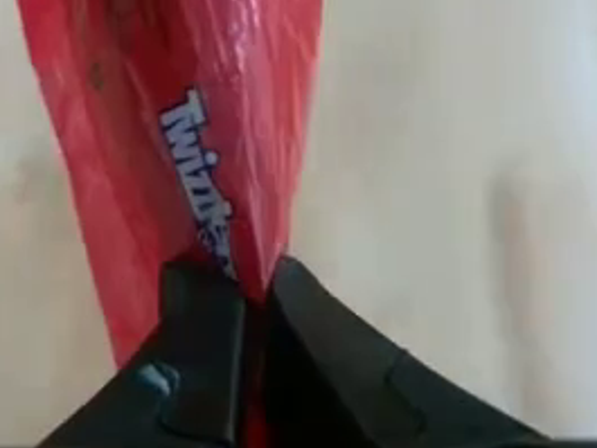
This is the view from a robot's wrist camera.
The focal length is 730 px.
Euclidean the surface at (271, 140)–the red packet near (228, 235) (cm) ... 1.4
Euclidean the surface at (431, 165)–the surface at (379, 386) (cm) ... 11.8
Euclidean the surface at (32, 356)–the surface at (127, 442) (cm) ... 9.5
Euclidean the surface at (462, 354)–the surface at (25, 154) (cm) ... 10.7
